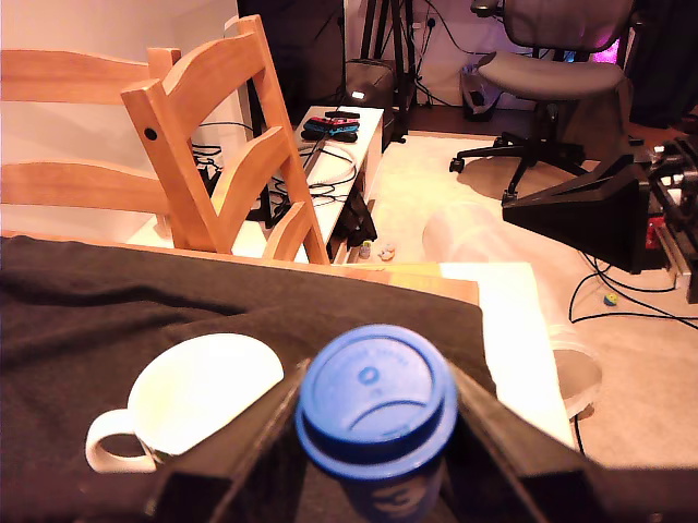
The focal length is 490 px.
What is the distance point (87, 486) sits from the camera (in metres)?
0.058

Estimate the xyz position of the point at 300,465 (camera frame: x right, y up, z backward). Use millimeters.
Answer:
(-11, -47, -114)

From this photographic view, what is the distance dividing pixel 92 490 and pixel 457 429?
0.068m

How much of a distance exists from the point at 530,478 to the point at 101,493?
2.25 inches

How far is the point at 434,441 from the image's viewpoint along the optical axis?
0.086m

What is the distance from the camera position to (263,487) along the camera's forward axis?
89mm

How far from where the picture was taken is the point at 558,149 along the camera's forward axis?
6.769 ft

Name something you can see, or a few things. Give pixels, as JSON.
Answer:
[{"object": "small dark-blue coffee capsule", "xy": [376, 406]}]

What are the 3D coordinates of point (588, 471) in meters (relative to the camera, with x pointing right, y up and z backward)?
(0.028, -0.024, -0.058)

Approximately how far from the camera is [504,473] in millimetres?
80

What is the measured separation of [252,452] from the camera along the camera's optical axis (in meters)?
0.086

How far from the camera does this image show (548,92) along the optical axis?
1745mm

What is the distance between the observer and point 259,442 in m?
0.089
